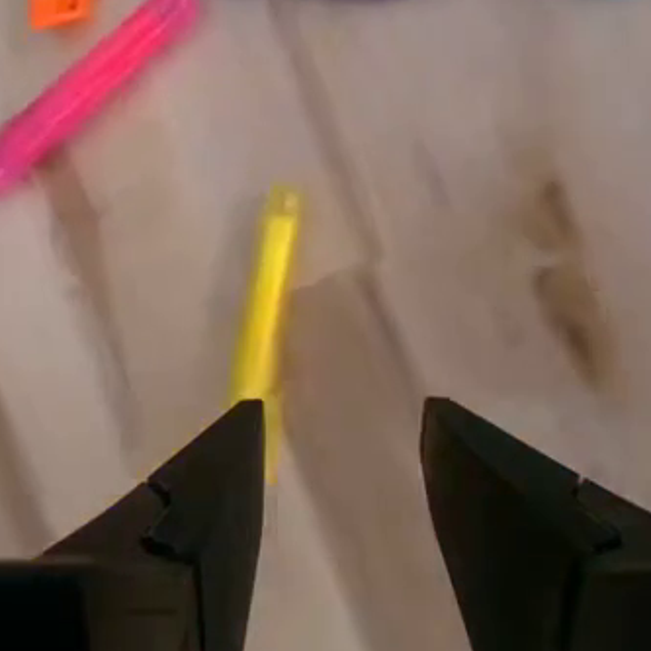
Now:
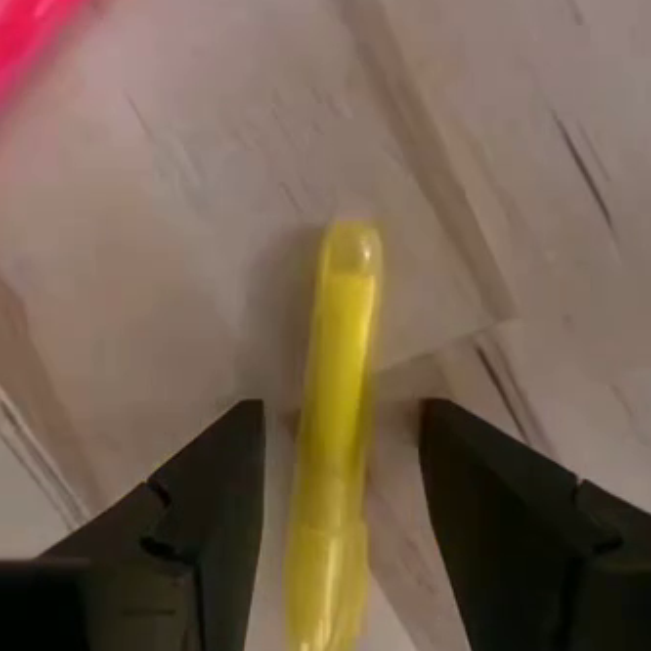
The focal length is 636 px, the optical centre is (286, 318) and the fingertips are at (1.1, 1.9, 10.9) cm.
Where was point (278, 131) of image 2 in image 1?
[252, 134]
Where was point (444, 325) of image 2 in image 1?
[340, 259]
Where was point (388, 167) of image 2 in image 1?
[311, 158]
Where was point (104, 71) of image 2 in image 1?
[165, 89]
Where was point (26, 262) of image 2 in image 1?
[107, 201]
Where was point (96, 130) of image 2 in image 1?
[156, 121]
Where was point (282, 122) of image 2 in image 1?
[254, 128]
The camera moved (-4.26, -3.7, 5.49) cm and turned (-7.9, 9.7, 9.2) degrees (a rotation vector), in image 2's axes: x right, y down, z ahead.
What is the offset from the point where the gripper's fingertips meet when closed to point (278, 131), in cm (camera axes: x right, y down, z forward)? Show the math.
Same point in image 1: (252, 134)
Lens distortion: small
Corrected for the turn = (252, 134) rotated by (7.9, -9.7, -9.2) degrees = (98, 45)
Disparity in x = 98 − 278 = -180 px
Pixels from centre = 98 − 286 = -188 px
Depth = (focal length × move right − pixels from centre × move ahead) / disparity = (636 × (-4.26) − (-188) × 5.49) / (-180) = (-2709.36 − (-1032.12)) / (-180) = -1677.24 / (-180) = 9.3 cm
Right of the camera = (x − centre x) × depth / focal length = (278 − 286) × 9.3 / 636 = -0.1 cm
Down from the camera = (y − centre y) × depth / focal length = (131 − 318) × 9.3 / 636 = -2.7 cm
From the fingertips = (right, down, depth) − fingertips = (-0.1, -2.7, 9.3) − (1.1, 1.9, 10.9) = (-1.2, -4.6, -1.6) cm
Would closing now pinch that exact spot? no
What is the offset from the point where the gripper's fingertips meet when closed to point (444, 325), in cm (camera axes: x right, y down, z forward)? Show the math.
Same point in image 1: (340, 259)
Lens distortion: small
Corrected for the turn = (340, 259) rotated by (7.9, -9.7, -9.2) degrees = (215, 169)
Disparity in x = 215 − 444 = -229 px
Pixels from centre = 215 − 286 = -71 px
Depth = (focal length × move right − pixels from centre × move ahead) / disparity = (636 × (-4.26) − (-71) × 5.49) / (-229) = (-2709.36 − (-389.79)) / (-229) = -2319.57 / (-229) = 10.1 cm
Right of the camera = (x − centre x) × depth / focal length = (444 − 286) × 10.1 / 636 = 2.5 cm
Down from the camera = (y − centre y) × depth / focal length = (325 − 318) × 10.1 / 636 = 0.1 cm
From the fingertips = (right, down, depth) − fingertips = (2.5, 0.1, 10.1) − (1.1, 1.9, 10.9) = (1.4, -1.8, -0.8) cm
Would closing now pinch that exact spot? no
